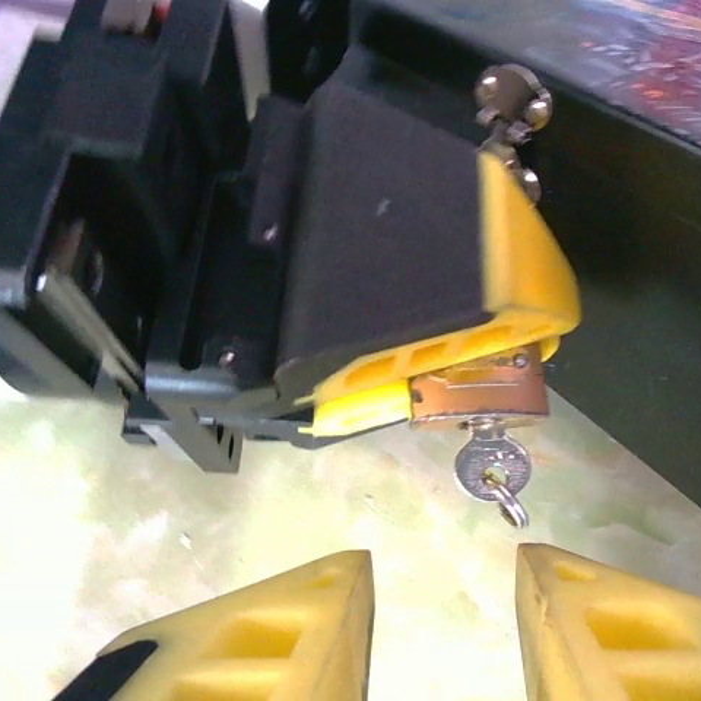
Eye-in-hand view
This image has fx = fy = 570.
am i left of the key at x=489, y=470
yes
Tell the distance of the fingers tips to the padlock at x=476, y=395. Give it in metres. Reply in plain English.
From the end effector fingertips to the padlock at x=476, y=395 it is 0.038 m.
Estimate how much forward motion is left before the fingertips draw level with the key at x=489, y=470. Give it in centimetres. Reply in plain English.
The remaining forward travel before the fingers are even with the key at x=489, y=470 is 3.4 cm.
